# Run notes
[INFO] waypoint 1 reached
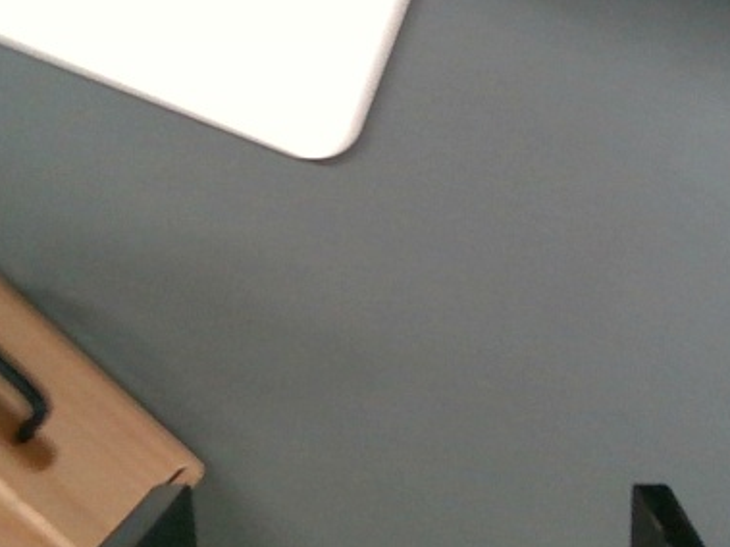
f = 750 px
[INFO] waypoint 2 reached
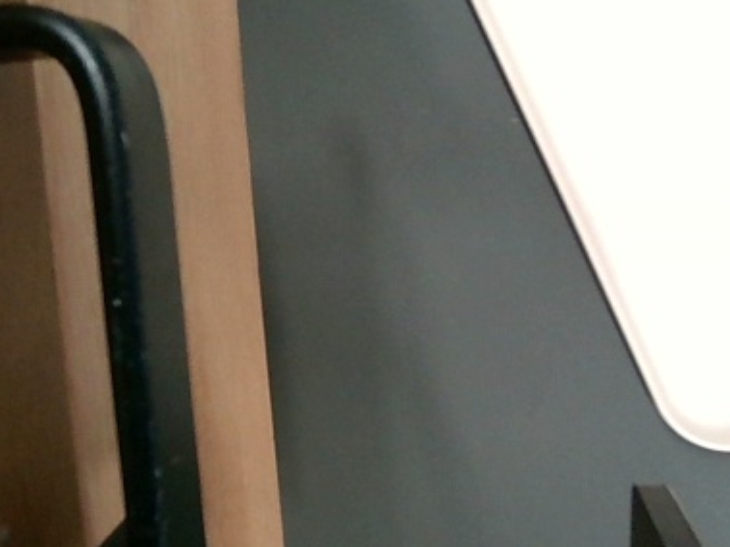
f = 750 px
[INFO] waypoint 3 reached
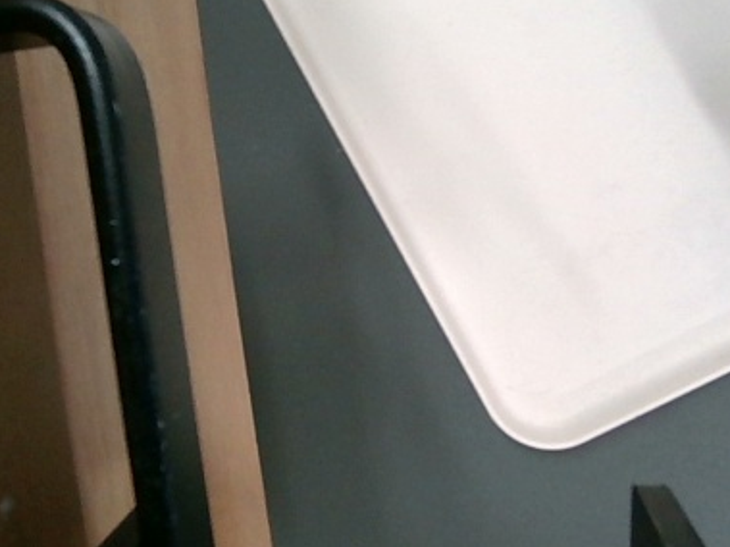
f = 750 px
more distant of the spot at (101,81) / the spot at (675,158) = spot at (675,158)
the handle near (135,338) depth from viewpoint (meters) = 0.125
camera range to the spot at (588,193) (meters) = 0.364
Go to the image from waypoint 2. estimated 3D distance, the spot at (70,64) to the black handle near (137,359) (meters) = 0.048
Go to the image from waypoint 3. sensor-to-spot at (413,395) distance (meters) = 0.402
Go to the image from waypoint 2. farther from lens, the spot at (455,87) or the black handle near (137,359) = spot at (455,87)
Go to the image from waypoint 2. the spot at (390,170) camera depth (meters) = 0.390
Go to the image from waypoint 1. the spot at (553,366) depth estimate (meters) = 0.576
